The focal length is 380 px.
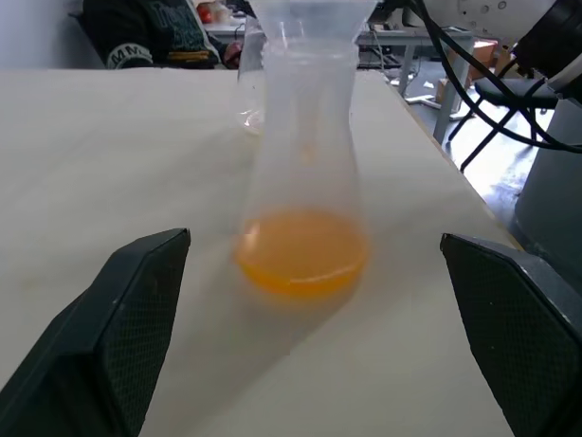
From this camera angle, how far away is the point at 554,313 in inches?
2.42

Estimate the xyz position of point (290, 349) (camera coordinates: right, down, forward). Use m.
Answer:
(0.000, 0.065, 0.186)

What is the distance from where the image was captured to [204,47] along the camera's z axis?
112.0 cm

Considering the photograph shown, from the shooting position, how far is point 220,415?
149 mm

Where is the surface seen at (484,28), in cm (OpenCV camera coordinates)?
(15.4, -15.1, 29.4)

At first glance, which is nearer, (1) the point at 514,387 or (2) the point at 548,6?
(1) the point at 514,387

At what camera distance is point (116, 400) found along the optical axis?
60 mm

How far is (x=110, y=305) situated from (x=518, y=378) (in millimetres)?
75

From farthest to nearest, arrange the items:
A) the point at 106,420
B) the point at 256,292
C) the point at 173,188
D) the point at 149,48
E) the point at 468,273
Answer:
1. the point at 149,48
2. the point at 173,188
3. the point at 256,292
4. the point at 468,273
5. the point at 106,420

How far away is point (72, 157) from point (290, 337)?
312 millimetres

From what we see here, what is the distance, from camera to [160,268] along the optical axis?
79 mm

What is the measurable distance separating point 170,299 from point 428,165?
0.347m

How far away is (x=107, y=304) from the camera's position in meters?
0.062

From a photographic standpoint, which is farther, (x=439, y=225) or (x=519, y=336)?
(x=439, y=225)

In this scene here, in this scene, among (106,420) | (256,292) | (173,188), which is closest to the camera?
(106,420)

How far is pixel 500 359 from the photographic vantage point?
74mm

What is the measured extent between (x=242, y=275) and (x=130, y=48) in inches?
35.70

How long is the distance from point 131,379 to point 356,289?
17.3 cm

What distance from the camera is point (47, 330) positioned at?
0.197 feet

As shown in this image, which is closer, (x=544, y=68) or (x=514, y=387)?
(x=514, y=387)

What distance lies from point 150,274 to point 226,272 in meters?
0.158

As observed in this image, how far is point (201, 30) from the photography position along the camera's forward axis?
113.5 centimetres

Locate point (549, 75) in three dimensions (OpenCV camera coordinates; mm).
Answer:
(200, -111, 286)
